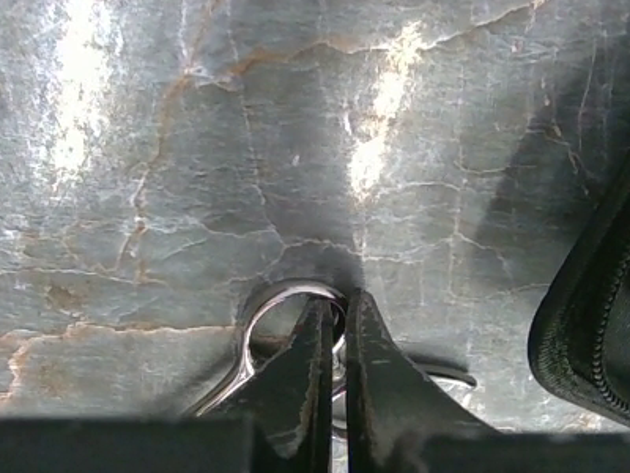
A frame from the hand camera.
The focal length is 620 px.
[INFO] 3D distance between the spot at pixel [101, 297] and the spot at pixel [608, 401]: 114 mm
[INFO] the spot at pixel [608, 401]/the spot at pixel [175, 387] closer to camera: the spot at pixel [608, 401]
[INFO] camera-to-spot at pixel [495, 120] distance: 134 mm
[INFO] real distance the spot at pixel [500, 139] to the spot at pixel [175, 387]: 99 mm
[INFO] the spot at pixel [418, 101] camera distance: 130 mm
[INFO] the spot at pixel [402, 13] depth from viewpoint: 121 mm
